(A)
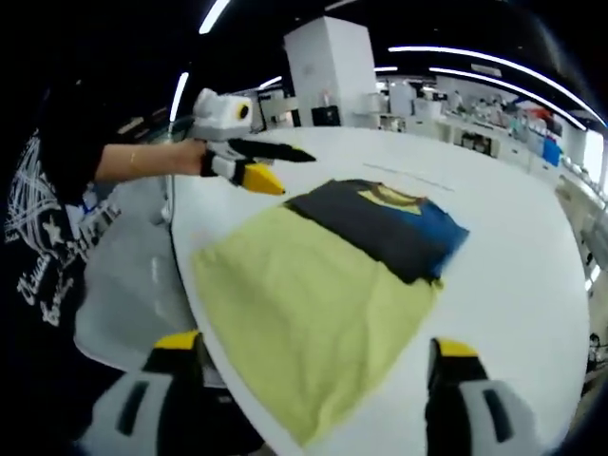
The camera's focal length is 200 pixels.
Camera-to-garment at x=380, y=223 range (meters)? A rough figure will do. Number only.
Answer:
0.33
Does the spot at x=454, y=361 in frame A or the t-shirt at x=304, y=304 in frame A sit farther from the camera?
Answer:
t-shirt at x=304, y=304 in frame A
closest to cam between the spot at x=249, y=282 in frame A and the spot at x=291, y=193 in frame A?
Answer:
spot at x=249, y=282 in frame A
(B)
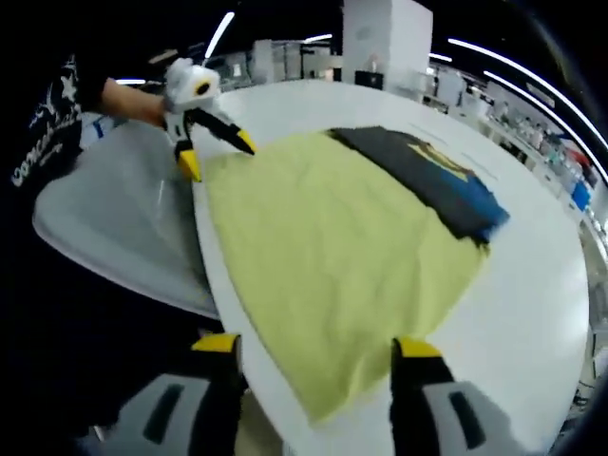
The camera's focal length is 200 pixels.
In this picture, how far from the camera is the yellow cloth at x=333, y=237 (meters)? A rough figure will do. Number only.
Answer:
0.19
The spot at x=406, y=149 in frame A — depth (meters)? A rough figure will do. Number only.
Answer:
0.67
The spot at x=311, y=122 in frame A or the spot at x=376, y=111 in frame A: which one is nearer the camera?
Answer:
spot at x=376, y=111 in frame A
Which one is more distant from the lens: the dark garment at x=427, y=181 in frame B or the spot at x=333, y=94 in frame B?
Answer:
spot at x=333, y=94 in frame B
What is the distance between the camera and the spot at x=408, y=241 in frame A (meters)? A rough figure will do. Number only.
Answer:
0.29
